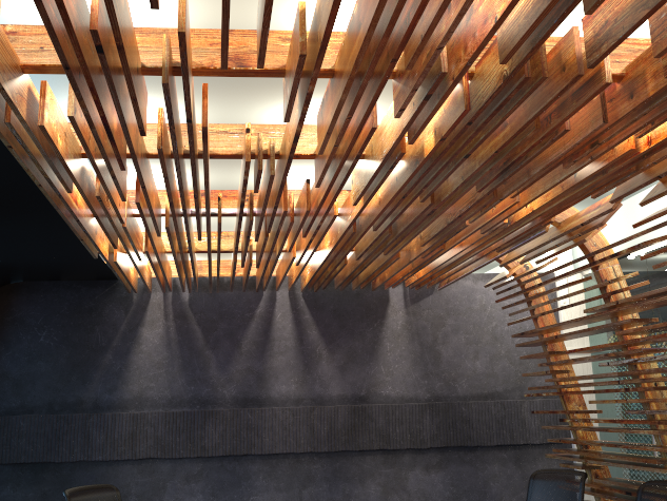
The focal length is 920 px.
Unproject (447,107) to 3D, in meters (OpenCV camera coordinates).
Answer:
(0.52, -0.65, 4.16)

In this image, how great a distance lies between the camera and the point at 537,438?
33.2 ft

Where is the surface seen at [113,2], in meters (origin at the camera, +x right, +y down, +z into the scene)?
(-0.67, -0.75, 2.74)

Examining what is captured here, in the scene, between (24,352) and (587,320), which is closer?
(587,320)

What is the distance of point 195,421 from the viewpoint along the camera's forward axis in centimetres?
972

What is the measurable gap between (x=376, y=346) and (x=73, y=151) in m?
5.82

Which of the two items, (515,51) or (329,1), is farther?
(515,51)

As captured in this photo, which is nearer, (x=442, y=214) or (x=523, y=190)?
(x=523, y=190)

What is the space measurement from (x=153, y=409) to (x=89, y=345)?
3.06 feet

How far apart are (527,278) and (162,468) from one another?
13.4ft

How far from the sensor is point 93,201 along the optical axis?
5613mm

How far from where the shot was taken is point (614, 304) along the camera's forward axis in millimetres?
6561

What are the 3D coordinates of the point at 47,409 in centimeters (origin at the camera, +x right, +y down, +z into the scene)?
(-285, 156, 959)

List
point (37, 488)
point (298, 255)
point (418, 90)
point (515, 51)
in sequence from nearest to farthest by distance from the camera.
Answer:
point (515, 51), point (418, 90), point (298, 255), point (37, 488)

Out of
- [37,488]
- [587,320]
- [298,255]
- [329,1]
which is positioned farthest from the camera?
[37,488]

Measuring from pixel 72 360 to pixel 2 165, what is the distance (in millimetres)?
4982

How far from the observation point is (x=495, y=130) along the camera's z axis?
15.1 ft

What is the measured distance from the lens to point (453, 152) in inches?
182

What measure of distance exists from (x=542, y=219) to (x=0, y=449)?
5960 millimetres

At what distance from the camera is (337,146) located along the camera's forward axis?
14.5 ft

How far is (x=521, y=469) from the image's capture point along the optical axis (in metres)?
10.1

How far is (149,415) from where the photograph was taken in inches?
381

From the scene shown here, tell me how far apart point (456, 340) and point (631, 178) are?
4.84m
